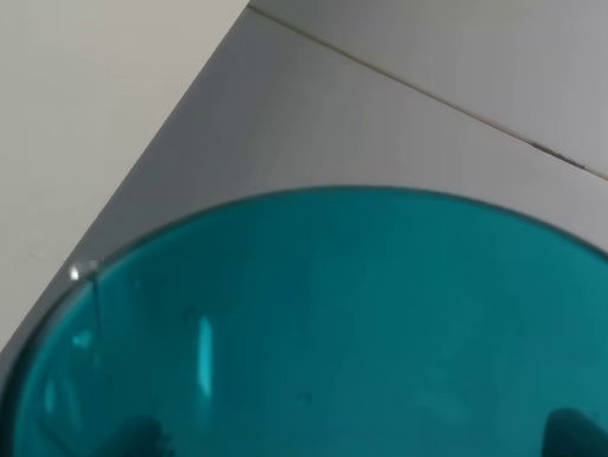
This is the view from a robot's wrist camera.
Relative to the camera, pixel (448, 158) is deeper than pixel (104, 152) by 6.4 inches.
A string stretched from pixel (438, 163) to pixel (544, 30) would measure 5.3 inches.
Of pixel (438, 163) and pixel (153, 94), the shallower in depth is pixel (153, 94).
The distance between the camera and pixel (317, 121) comes out to 20.6 inches.
Measured point to point, pixel (317, 121) and pixel (153, 94) are 7.1 inches apart.
The actual distance between pixel (244, 127) and pixel (104, 152) is close to 7.4 inches.
Relative to the camera, pixel (544, 30) sits at a depth of 21.1 inches.
